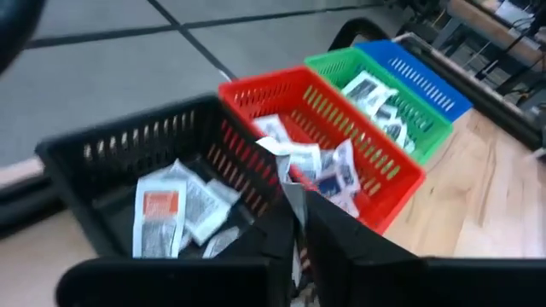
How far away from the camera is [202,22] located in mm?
2101

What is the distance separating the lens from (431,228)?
0.278 meters

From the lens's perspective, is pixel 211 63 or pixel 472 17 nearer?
pixel 472 17

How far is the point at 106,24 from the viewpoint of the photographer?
1.685 metres

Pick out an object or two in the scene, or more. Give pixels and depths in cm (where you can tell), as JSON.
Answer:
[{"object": "black bin", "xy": [129, 171], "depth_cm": 18.5}, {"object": "red bin", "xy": [367, 145], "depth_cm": 25.7}, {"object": "white packet", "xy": [286, 166]}]

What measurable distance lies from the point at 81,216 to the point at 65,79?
1.558m

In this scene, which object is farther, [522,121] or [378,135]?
[522,121]

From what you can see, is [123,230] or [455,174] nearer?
[123,230]

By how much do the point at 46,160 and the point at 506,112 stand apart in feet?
2.328

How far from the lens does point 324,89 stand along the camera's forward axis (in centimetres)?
26.8

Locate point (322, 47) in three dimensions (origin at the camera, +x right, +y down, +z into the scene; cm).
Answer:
(44.3, -102.1, 258.7)

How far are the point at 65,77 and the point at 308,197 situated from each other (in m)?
1.649

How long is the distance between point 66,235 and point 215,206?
88 mm

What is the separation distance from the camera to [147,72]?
1546 mm

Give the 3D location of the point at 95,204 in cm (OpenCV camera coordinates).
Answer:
(-11.3, 3.0, 17.3)

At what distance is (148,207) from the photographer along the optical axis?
0.178 metres

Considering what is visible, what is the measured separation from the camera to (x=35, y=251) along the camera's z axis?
0.150 m

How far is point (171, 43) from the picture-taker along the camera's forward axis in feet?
5.885
